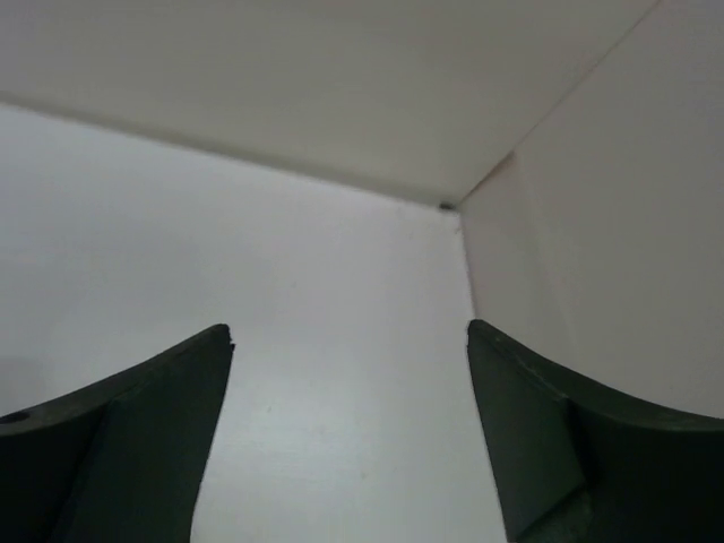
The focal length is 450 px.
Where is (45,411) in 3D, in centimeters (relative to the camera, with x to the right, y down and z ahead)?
(-5.7, 2.4, 7.9)

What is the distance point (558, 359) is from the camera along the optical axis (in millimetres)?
487

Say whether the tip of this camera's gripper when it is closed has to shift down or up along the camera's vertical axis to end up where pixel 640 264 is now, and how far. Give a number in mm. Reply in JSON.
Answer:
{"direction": "up", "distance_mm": 29}

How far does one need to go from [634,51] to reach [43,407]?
1.835 feet

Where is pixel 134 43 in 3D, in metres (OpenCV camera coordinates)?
(-0.238, -0.239, 0.458)

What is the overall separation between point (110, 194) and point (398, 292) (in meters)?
0.357

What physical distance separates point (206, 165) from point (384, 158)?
24.3 centimetres

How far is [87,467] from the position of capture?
72 mm

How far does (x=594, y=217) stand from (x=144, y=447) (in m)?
0.485

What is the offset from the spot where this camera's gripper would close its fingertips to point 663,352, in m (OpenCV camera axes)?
(0.264, 0.048, 0.234)

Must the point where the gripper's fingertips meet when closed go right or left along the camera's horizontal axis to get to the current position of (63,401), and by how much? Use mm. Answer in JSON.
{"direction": "left", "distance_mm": 53}

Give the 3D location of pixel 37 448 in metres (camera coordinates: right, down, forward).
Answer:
(-0.045, 0.024, 0.061)

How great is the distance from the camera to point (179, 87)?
510 mm

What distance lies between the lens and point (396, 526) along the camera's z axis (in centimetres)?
46.0

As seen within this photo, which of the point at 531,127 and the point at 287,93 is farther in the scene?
the point at 531,127

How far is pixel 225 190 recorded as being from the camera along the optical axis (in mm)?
548

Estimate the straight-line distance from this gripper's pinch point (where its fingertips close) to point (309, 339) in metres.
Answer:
0.369

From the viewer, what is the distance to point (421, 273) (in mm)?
613

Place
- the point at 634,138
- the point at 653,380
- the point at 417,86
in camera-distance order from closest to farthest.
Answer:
1. the point at 653,380
2. the point at 634,138
3. the point at 417,86

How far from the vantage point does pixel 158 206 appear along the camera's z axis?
19.91 inches

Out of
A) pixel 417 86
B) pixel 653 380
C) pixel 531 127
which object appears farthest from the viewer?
pixel 531 127

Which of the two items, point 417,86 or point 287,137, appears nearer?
point 417,86

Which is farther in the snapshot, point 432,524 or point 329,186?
point 329,186

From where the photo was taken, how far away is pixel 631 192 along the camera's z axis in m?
0.433

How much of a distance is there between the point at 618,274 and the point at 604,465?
0.429 m

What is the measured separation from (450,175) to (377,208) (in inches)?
5.35

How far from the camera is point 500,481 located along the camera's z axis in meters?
0.115
